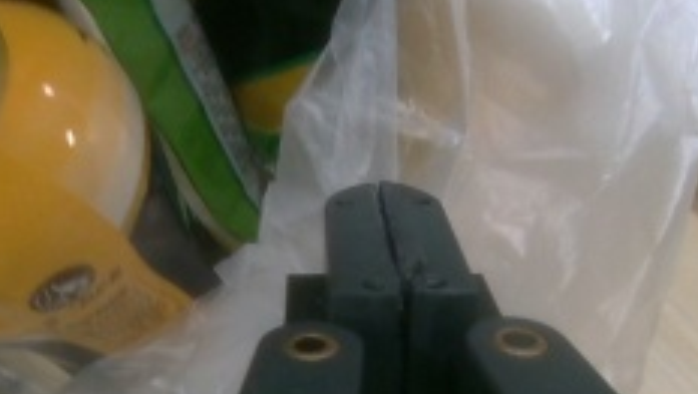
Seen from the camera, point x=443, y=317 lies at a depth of 8.1 centimetres.
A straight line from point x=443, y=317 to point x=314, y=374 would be 2.1 centimetres long.
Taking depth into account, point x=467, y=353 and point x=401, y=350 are 1.3 centimetres apart.
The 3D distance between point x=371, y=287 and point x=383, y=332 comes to 0.6 centimetres.
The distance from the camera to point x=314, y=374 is 6.8 centimetres.
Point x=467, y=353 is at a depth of 7.2 centimetres.
